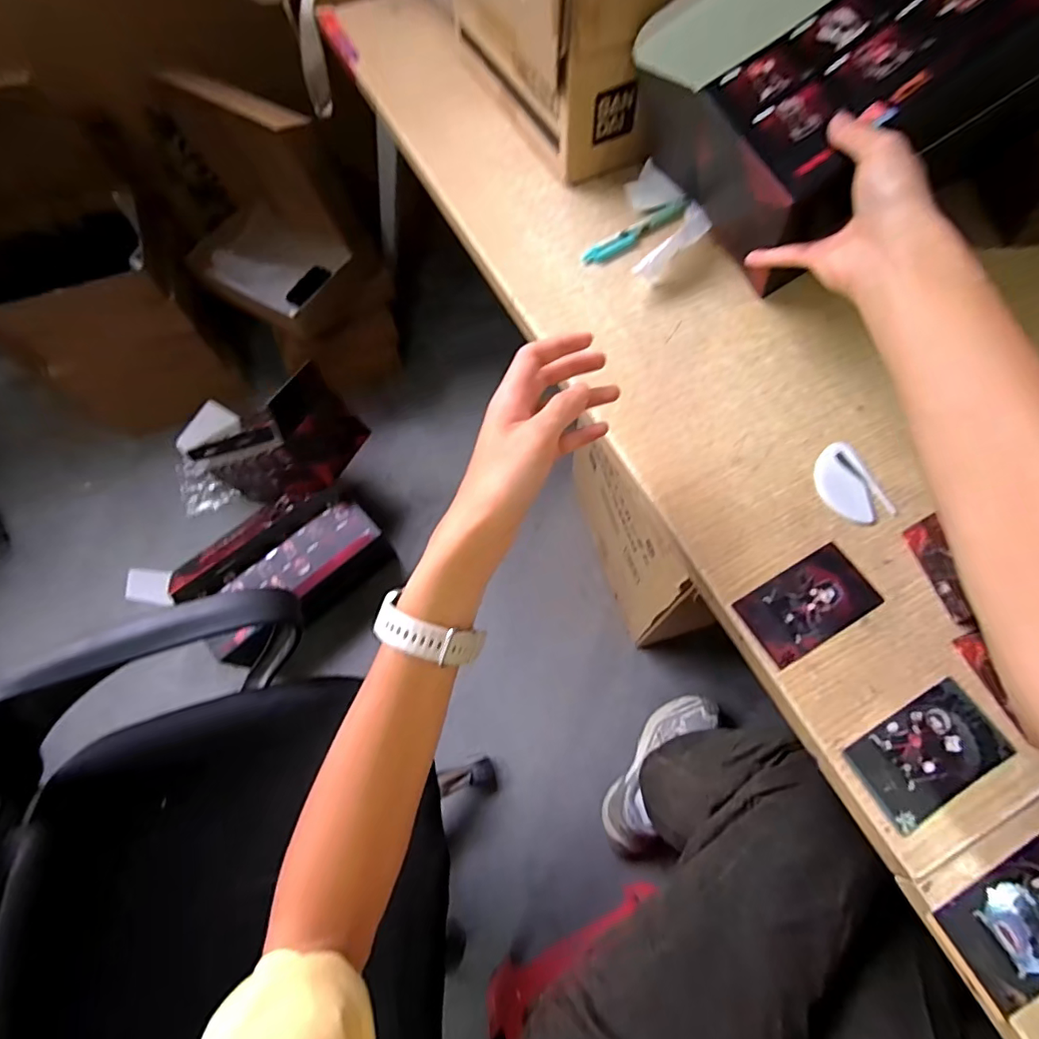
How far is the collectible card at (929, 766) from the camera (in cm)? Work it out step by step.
Edges: (872, 796), (982, 712)
Real size across the line of sight ≈ 9.6 cm
Size in the image = √((982 − 872)² + (796 − 712)²) = 138 px
Focal length ≈ 530 px
Depth = focal length × real size / size in the image = 530 × 9.6 / 138 = 36.9 cm
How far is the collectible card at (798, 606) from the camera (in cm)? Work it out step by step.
Edges: (755, 639), (859, 570)
Real size across the line of sight ≈ 9.7 cm
Size in the image = √((859 − 755)² + (639 − 570)²) = 125 px
Depth = focal length × real size / size in the image = 530 × 9.7 / 125 = 41.1 cm
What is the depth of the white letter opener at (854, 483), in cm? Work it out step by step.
Edges: (821, 451), (874, 524)
Real size across the line of sight ≈ 7.7 cm
Size in the image = √((874 − 821)² + (524 − 451)²) = 90 px
Depth = focal length × real size / size in the image = 530 × 7.7 / 90 = 45.3 cm
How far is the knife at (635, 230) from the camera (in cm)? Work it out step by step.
Edges: (584, 265), (685, 200)
Real size across the line of sight ≈ 12.8 cm
Size in the image = √((685 − 584)² + (265 − 200)²) = 120 px
Depth = focal length × real size / size in the image = 530 × 12.8 / 120 = 56.5 cm
